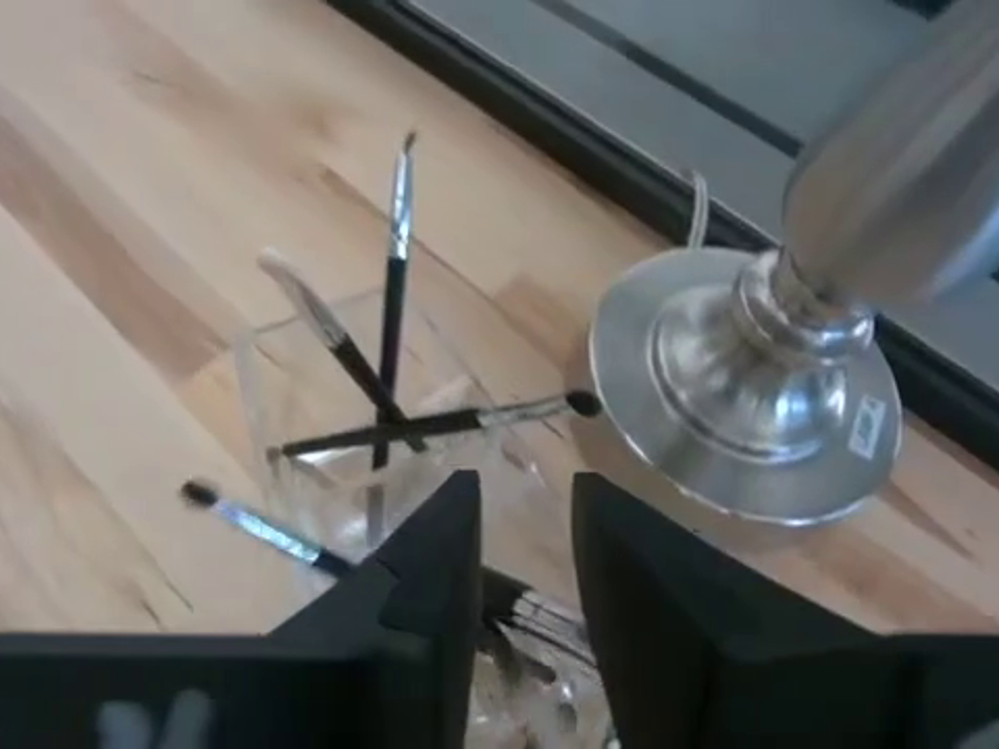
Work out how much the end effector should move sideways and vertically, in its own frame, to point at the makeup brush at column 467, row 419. left 0.9cm; down 2.1cm
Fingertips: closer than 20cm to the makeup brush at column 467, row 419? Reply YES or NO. YES
